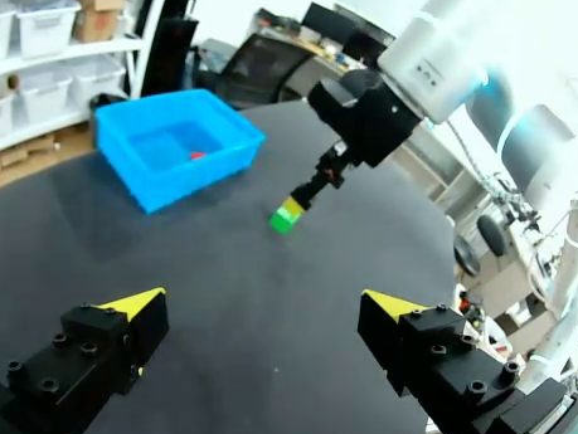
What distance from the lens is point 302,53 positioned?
1257 millimetres

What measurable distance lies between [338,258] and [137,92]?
1549 millimetres

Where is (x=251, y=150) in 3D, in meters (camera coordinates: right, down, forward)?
(-0.061, -0.109, 0.423)

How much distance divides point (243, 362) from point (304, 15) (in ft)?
11.101

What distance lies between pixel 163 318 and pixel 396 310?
9.6 cm

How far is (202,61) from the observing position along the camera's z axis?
132.9 cm

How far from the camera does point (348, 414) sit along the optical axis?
0.841 feet

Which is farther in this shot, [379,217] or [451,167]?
[451,167]

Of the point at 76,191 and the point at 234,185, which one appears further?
the point at 234,185

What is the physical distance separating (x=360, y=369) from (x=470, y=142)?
2.943 metres

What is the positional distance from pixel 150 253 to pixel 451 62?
36.7cm

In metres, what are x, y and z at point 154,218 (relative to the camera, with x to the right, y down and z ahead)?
(-0.171, 0.004, 0.309)

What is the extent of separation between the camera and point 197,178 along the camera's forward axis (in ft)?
1.138

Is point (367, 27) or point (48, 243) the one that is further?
point (367, 27)

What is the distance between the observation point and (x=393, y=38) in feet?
8.148

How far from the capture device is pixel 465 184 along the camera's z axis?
8.010ft

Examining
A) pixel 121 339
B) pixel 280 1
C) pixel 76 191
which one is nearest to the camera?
pixel 121 339

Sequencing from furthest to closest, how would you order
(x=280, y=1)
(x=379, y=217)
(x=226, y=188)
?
(x=280, y=1), (x=379, y=217), (x=226, y=188)

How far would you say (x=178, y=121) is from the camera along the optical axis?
44.1 cm

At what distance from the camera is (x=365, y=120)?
25.0 cm

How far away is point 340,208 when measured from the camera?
1.742ft

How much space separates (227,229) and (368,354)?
0.883ft

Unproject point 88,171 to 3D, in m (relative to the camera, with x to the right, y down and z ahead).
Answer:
(-0.282, -0.059, 0.294)
